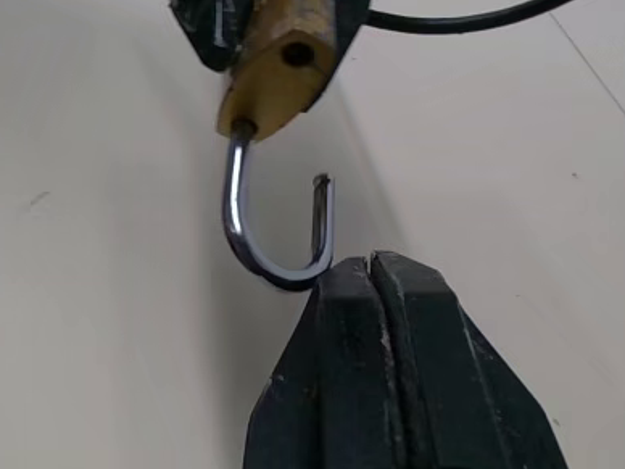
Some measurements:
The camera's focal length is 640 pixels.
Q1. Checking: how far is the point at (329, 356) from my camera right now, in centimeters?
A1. 6.8 centimeters

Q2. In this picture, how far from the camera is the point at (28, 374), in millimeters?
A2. 201 millimeters

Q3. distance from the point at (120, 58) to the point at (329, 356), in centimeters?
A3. 28.2 centimeters

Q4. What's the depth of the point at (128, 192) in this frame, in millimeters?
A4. 259 millimeters

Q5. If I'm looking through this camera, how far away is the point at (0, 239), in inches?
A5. 9.1 inches

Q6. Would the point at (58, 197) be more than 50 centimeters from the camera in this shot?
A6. No

